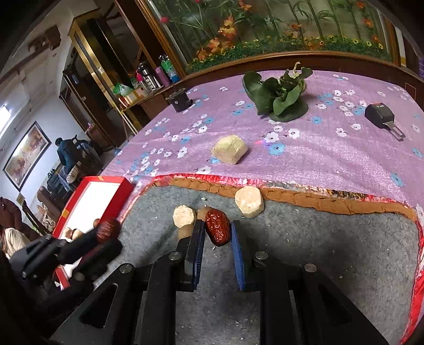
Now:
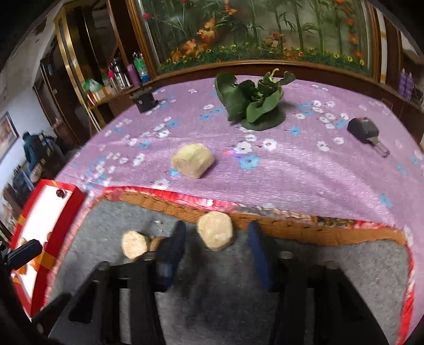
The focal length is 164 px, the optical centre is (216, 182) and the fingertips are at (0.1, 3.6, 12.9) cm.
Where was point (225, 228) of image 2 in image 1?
[256, 198]
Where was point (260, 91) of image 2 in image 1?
[283, 86]
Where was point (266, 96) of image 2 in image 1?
[289, 91]
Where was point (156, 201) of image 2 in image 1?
[201, 183]
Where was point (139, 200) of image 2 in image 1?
[186, 183]
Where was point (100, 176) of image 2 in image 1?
[146, 169]
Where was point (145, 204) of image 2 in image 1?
[191, 186]
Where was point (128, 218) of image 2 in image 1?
[176, 198]
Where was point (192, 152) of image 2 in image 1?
[229, 143]
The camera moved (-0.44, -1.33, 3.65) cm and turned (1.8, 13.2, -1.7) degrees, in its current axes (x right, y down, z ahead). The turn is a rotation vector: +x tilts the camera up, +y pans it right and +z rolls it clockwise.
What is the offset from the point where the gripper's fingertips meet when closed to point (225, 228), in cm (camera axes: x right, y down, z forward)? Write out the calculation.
In image 1: (256, 198)
Lens distortion: small
Without the rotation = (256, 198) rotated by (-1.8, -13.2, 1.7) degrees = (217, 203)
Disparity in y = 203 − 228 = -25 px
Pixels from centre = 203 − 182 = 21 px
Depth = (focal length × move down − pixels from centre × move ahead) ÷ disparity = (164 × (-1.33) − 21 × 3.65) ÷ (-25) = (-218.12 − 76.65) ÷ (-25) = -294.77 ÷ (-25) = 11.8 cm
Right of the camera = (x − centre x) × depth ÷ focal length = (225 − 216) × 11.8 ÷ 164 = 0.6 cm
Down from the camera = (y − centre y) × depth ÷ focal length = (228 − 182) × 11.8 ÷ 164 = 3.3 cm
Offset = (right, down, depth) − fingertips = (0.6, 3.3, 11.8) − (0.1, 3.6, 12.9) = (0.5, -0.3, -1.1) cm
Would closing now pinch that exact spot? yes
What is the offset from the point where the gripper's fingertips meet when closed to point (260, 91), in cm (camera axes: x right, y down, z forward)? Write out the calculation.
In image 1: (283, 86)
Lens distortion: too large to triangulate
Estimated depth ≈ 22.0 cm
Right of the camera ≈ 7.0 cm
Down from the camera ≈ -14.3 cm
Offset = (right, down, depth) − fingertips = (7.0, -14.3, 22.0) − (0.1, 3.6, 12.9) = (6.9, -17.9, 9.1) cm
Would closing now pinch that exact spot? no
